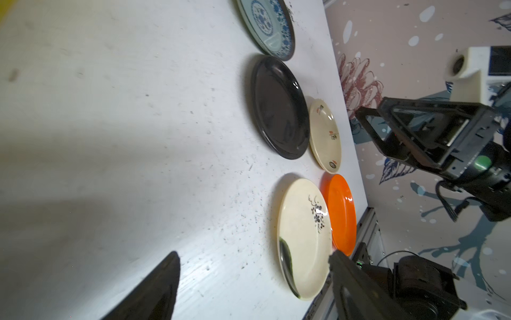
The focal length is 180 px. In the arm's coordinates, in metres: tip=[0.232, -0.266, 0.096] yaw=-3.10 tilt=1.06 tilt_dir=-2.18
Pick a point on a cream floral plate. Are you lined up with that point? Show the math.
Cream floral plate: at (304, 244)
Where the gripper would land, going straight down: (181, 243)
Gap right in the picture ≈ 0.195 m
Gap up in the picture ≈ -0.020 m
Picture right, in the arm's axes = (cos(yaw), sin(yaw)) = (cos(-3.10), sin(-3.10)) = (-0.999, -0.042)
Picture up, in the arm's axes = (-sin(yaw), cos(yaw)) = (0.042, -0.999)
Move = gap right · picture right + gap up · picture up = 0.195 · (-0.999, -0.042) + (-0.020) · (0.042, -0.999) = (-0.196, 0.012) m
Goal = tip + move = (0.232, -0.266) + (-0.196, 0.012) = (0.036, -0.254) m
Length of the move = √((-0.196)² + 0.012²) = 0.196 m
Lined up (within 0.02 m)? 0.196 ≥ 0.02, so no
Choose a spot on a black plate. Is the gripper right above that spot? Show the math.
Black plate: at (281, 114)
Where the gripper would land, going straight down: (181, 243)
Gap right in the picture ≈ 0.139 m
Gap up in the picture ≈ 0.165 m
Picture right, in the arm's axes = (cos(yaw), sin(yaw)) = (cos(-3.10), sin(-3.10)) = (-0.999, -0.042)
Picture up, in the arm's axes = (-sin(yaw), cos(yaw)) = (0.042, -0.999)
Move = gap right · picture right + gap up · picture up = 0.139 · (-0.999, -0.042) + 0.165 · (0.042, -0.999) = (-0.132, -0.171) m
Goal = tip + move = (0.232, -0.266) + (-0.132, -0.171) = (0.100, -0.437) m
Length of the move = √((-0.132)² + (-0.171)²) = 0.216 m
Lined up (within 0.02 m)? 0.216 ≥ 0.02, so no
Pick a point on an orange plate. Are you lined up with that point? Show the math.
Orange plate: at (336, 194)
Where the gripper would land, going straight down: (181, 243)
Gap right in the picture ≈ 0.332 m
Gap up in the picture ≈ 0.062 m
Picture right, in the arm's axes = (cos(yaw), sin(yaw)) = (cos(-3.10), sin(-3.10)) = (-0.999, -0.042)
Picture up, in the arm's axes = (-sin(yaw), cos(yaw)) = (0.042, -0.999)
Move = gap right · picture right + gap up · picture up = 0.332 · (-0.999, -0.042) + 0.062 · (0.042, -0.999) = (-0.329, -0.076) m
Goal = tip + move = (0.232, -0.266) + (-0.329, -0.076) = (-0.097, -0.342) m
Length of the move = √((-0.329)² + (-0.076)²) = 0.338 m
Lined up (within 0.02 m)? 0.338 ≥ 0.02, so no
